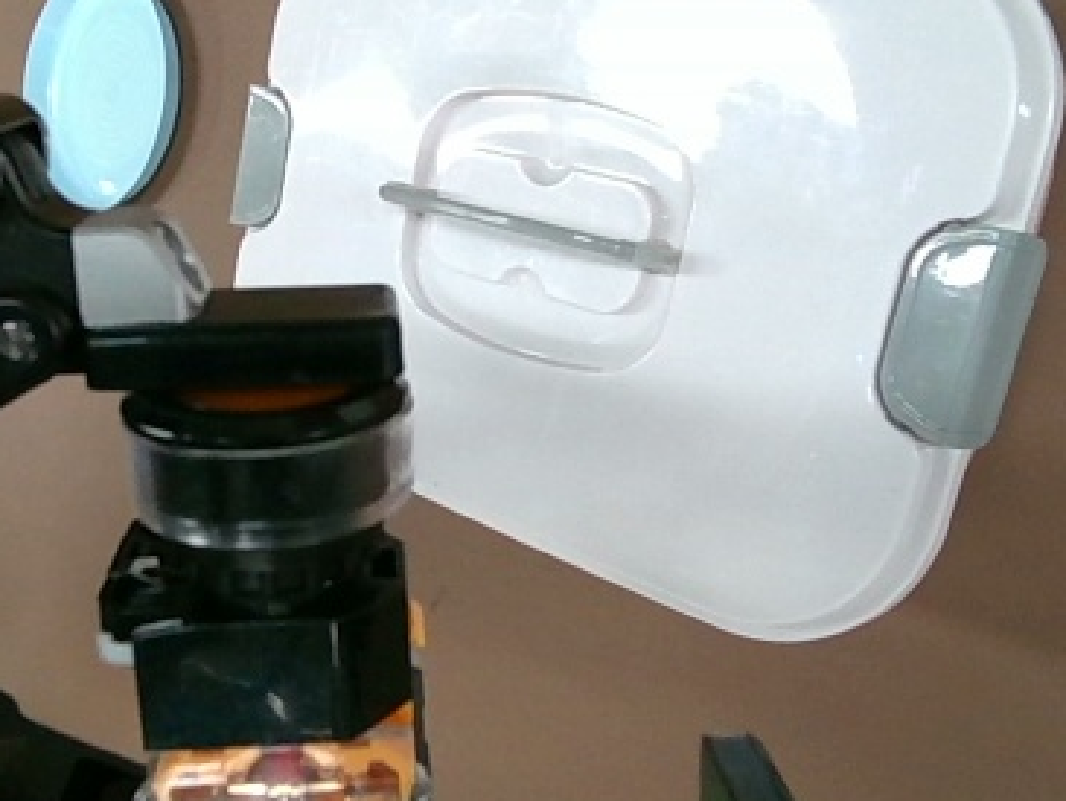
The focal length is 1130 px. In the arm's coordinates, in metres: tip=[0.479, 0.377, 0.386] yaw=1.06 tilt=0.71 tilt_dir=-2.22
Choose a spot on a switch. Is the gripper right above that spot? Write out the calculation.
Switch: at (266, 551)
Where the gripper would land: (903, 524)
Offset right in the picture ≈ -0.029 m
Offset up in the picture ≈ 0.025 m (measured in the arm's xy plane; from this camera angle, the point appears below the landing spot)
Picture right, in the arm's axes = (cos(yaw), sin(yaw)) = (cos(1.06), sin(1.06)) = (0.489, 0.872)
Picture up, in the arm's axes = (-sin(yaw), cos(yaw)) = (-0.872, 0.489)
Move = offset right × picture right + offset up × picture up = -0.029 × (0.489, 0.872) + 0.025 × (-0.872, 0.489) = (-0.036, -0.013) m
New position = tip + move = (0.479, 0.377) + (-0.036, -0.013) = (0.443, 0.364) m
Length of the move = √((-0.036)² + (-0.013)²) = 0.038 m
Lined up (within 0.02 m)? 0.038 ≥ 0.02, so no
